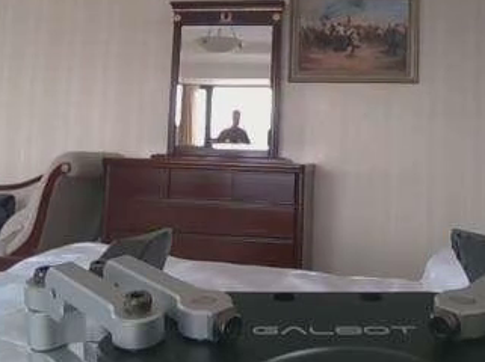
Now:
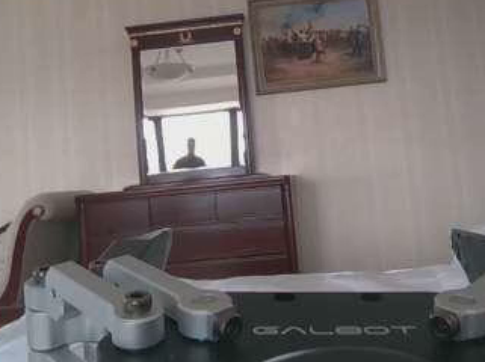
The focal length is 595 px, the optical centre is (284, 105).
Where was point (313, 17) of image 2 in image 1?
[353, 11]
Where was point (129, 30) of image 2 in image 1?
[173, 5]
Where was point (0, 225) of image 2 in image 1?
[36, 174]
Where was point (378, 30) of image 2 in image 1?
[416, 32]
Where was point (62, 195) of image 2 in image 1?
[91, 155]
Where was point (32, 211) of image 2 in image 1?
[60, 167]
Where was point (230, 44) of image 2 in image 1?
[268, 29]
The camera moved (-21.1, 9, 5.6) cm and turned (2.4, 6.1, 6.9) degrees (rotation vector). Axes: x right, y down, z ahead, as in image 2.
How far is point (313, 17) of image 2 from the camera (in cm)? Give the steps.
In image 1: (353, 11)
Lens distortion: small
With the camera's turn undone = (353, 11) rotated by (-2.4, -6.1, -6.9) degrees = (279, 33)
Shift in x = 279 - 313 = -34 px
Pixels from centre = 279 - 284 = -5 px
Depth = (focal length × move right - pixels from centre × move ahead) / shift = (595 × (-21.1) - (-5) × 5.6) / (-34) = (-12554.5 - (-28)) / (-34) = -12526.5 / (-34) = 368.4 cm
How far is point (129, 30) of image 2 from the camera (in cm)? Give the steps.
In image 1: (173, 5)
Lens distortion: small
With the camera's turn undone = (173, 5) rotated by (-2.4, -6.1, -6.9) degrees = (97, 46)
Shift in x = 97 - 129 = -32 px
Pixels from centre = 97 - 284 = -187 px
Depth = (focal length × move right - pixels from centre × move ahead) / shift = (595 × (-21.1) - (-187) × 5.6) / (-32) = (-12554.5 - (-1047.2)) / (-32) = -11507.3 / (-32) = 359.6 cm
